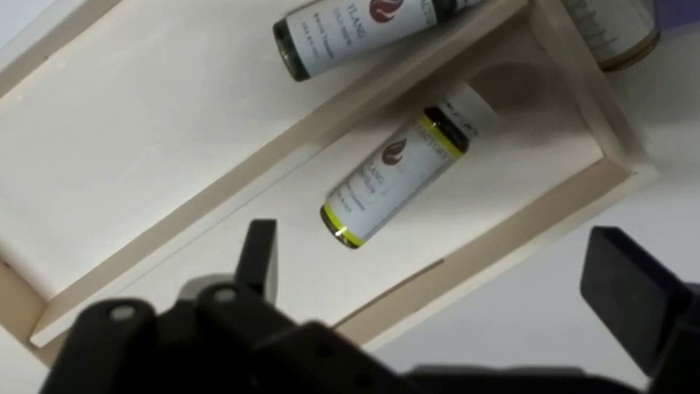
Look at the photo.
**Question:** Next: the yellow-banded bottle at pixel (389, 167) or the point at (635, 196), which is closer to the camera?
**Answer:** Should be the yellow-banded bottle at pixel (389, 167).

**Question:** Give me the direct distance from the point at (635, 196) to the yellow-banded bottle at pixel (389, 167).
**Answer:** They're about 11.5cm apart.

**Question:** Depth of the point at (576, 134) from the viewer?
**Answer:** Maybe 23.9cm.

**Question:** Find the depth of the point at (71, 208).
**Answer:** Roughly 24.2cm from the viewpoint.

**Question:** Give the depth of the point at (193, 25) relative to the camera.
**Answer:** Somewhere near 21.7cm.

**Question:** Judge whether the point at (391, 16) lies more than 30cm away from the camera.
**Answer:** no

